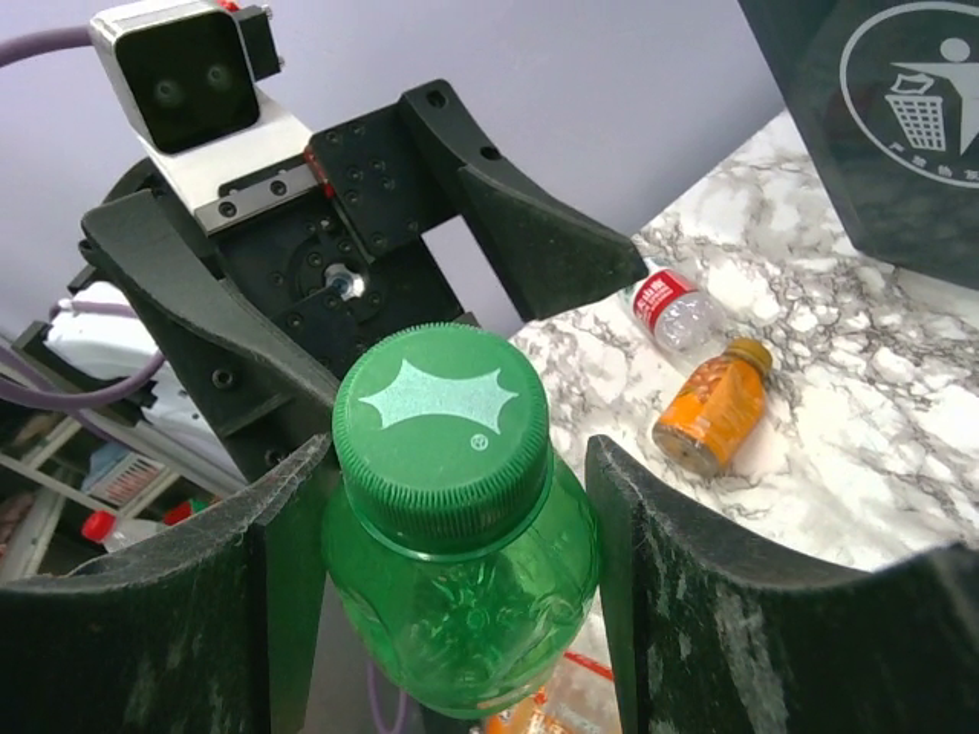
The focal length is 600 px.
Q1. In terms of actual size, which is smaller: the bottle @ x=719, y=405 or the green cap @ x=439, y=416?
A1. green cap

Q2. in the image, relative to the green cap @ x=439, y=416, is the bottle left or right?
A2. right

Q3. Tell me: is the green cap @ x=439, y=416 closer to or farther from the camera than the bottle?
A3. closer

